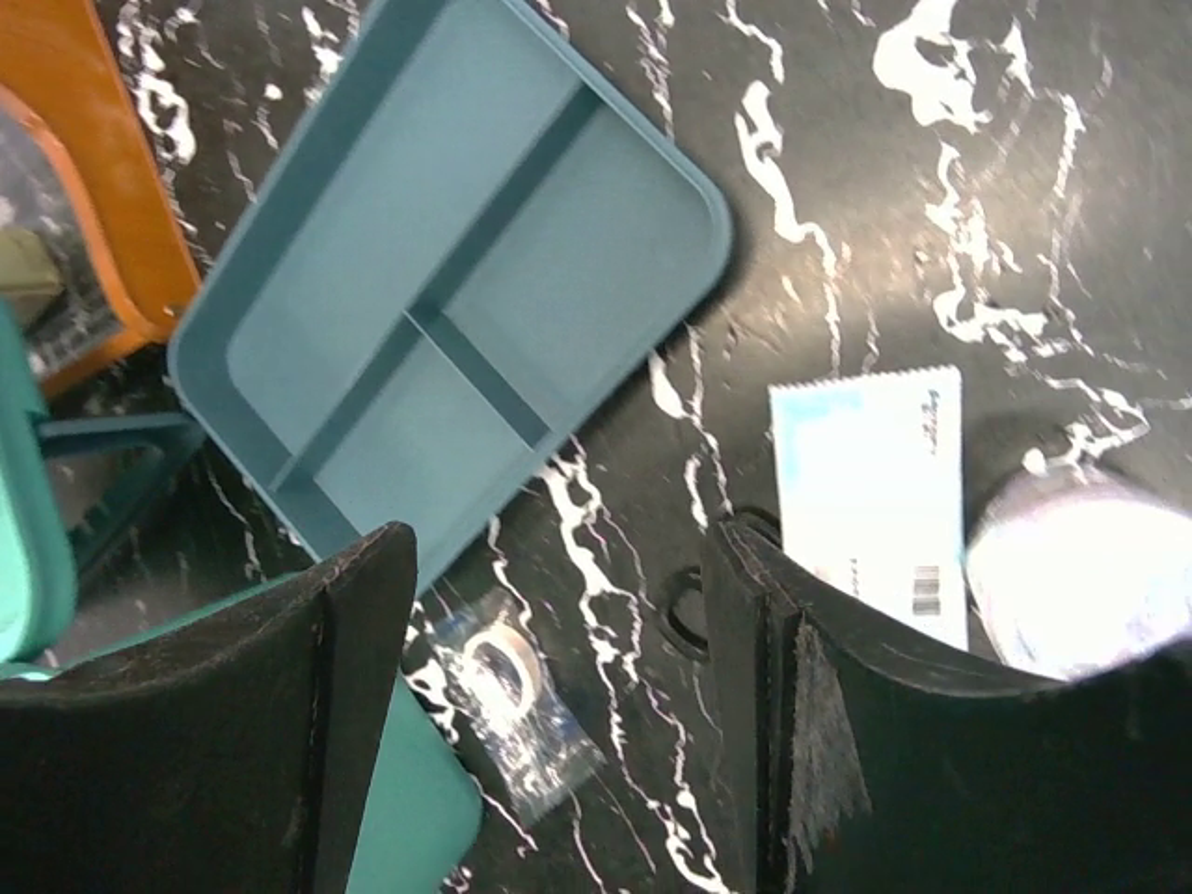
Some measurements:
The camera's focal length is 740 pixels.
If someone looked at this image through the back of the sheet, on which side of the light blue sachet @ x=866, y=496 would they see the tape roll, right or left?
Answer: right
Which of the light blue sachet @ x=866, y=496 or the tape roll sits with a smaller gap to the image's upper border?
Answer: the light blue sachet
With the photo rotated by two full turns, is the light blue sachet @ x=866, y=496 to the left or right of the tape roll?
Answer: right
